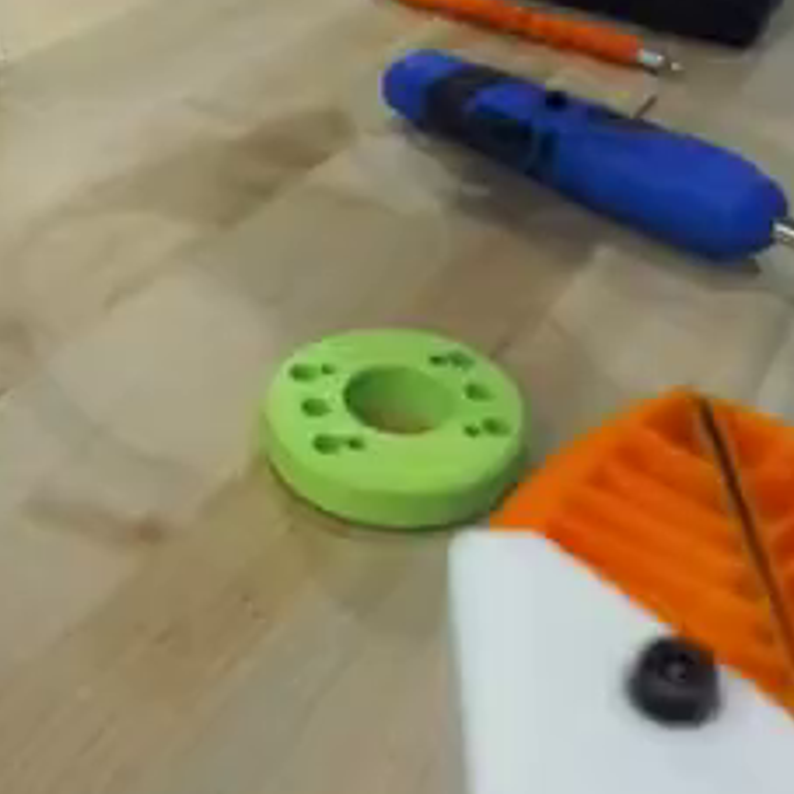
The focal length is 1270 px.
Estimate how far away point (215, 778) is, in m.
0.33
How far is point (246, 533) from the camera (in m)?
0.40
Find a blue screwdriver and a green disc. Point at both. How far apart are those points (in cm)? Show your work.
Blue screwdriver: at (659, 180), depth ≈ 55.0 cm
Green disc: at (393, 407), depth ≈ 44.8 cm
Offset in the image plane ≈ 14.9 cm
Depth offset = 55.0 - 44.8 = 10.2 cm
Straight-line distance = √(offset in the image plane² + depth offset²) = √(14.9² + 10.2²) = 18.1 cm
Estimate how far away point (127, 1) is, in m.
0.74
